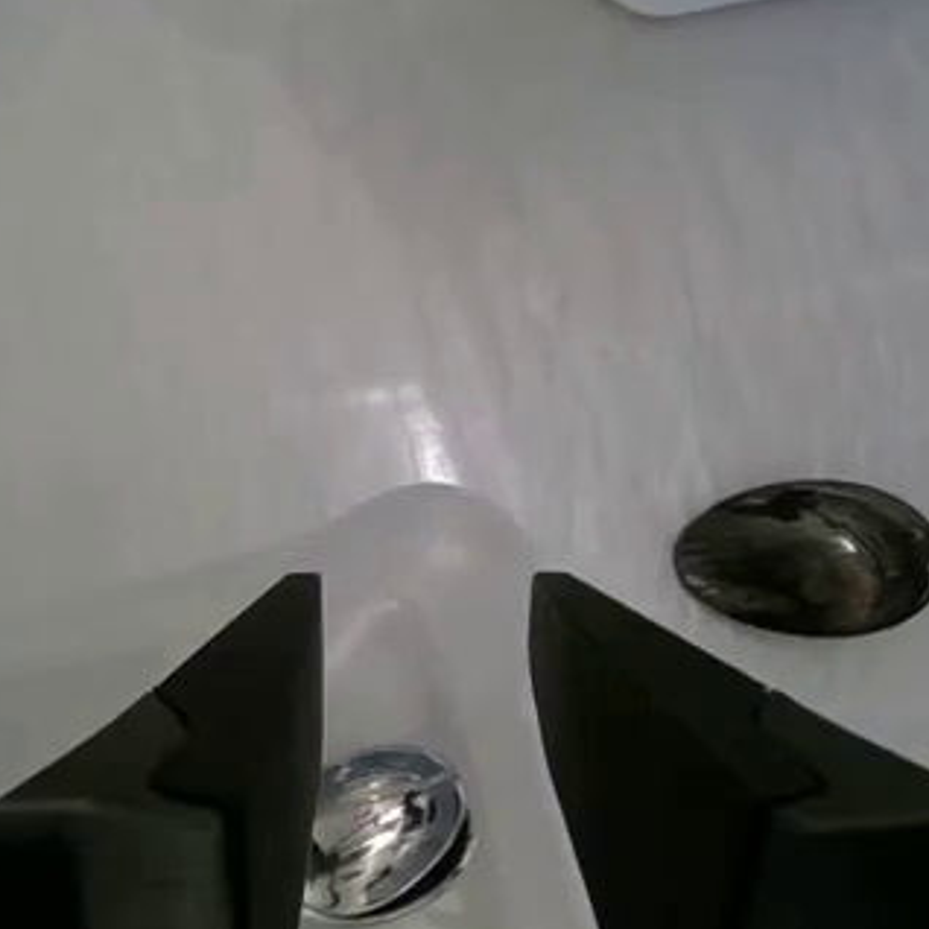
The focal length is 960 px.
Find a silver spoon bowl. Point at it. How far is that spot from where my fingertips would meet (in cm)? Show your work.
Where the fingertips would meet: at (433, 614), depth: about 10.9 cm
Silver spoon bowl: at (387, 810), depth: about 21.2 cm
Forward = object depth - fingertip depth = 21.2 - 10.9 = 10.3 cm
Right of the fingertips: about 0.0 cm
Down from the fingertips: about 6.1 cm
Straight-line distance = sqrt(forward^2 + right^2 + down^2) = sqrt(10.3^2 + 0.0^2 + 6.1^2) = 12.0 cm
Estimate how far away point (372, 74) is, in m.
0.305
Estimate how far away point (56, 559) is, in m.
0.260
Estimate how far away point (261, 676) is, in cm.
7.7
